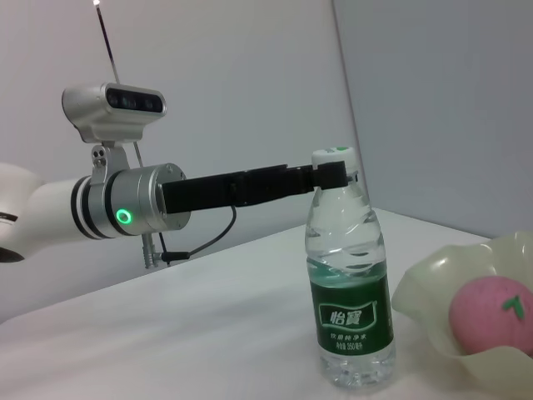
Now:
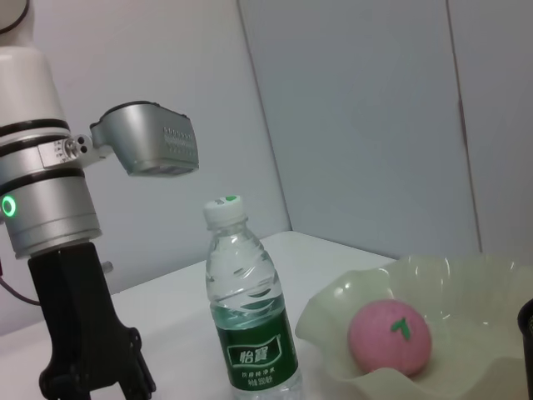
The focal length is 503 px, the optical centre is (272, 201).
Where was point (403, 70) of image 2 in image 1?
[515, 28]
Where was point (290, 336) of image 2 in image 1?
[387, 304]
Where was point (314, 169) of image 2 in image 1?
[400, 141]
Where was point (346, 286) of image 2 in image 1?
[444, 261]
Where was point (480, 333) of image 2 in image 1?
out of view
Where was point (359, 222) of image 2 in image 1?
[449, 198]
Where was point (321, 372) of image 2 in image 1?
[416, 349]
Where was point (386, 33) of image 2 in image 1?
out of view
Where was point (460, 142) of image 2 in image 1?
out of view
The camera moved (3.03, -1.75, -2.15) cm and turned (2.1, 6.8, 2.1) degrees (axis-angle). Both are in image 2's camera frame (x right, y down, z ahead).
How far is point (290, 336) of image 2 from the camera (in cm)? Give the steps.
Same point in image 1: (387, 304)
Lens distortion: small
With the camera's turn undone = (387, 304) rotated by (-2.1, -6.8, -2.1) degrees = (330, 318)
Shift in x = 330 - 290 = 40 px
Pixels from centre = 330 - 272 = 58 px
Depth = (focal length * move right - pixels from centre * move ahead) / shift = (503 * 3.03 - 58 * (-2.15)) / 40 = (1524.09 - (-124.7)) / 40 = 1648.79 / 40 = 41.2 cm
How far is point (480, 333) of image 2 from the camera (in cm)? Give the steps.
Same point in image 1: out of view, so can't triangulate
Estimated depth ≈ 45.4 cm
